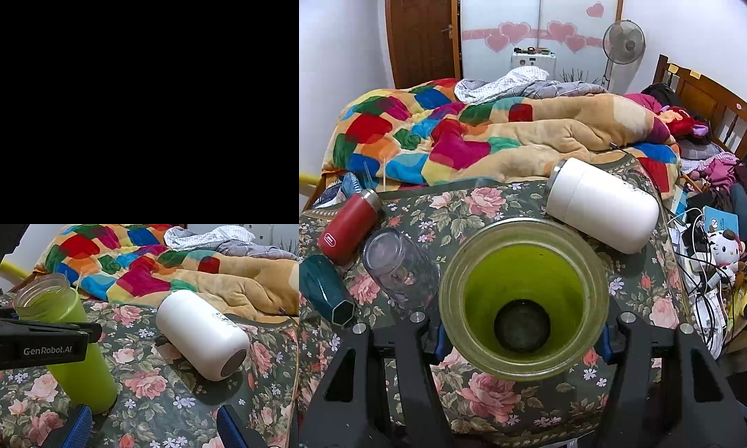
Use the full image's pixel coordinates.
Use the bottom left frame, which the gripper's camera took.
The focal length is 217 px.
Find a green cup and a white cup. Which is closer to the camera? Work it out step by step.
Green cup: at (85, 368), depth ≈ 21.4 cm
White cup: at (202, 335), depth ≈ 26.9 cm
Comparison: 21.4 < 26.9
Answer: green cup
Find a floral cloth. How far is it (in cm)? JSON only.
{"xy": [159, 431], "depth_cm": 26.1}
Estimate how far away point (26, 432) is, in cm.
25.8
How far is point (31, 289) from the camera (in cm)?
16.6
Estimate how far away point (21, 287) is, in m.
0.805
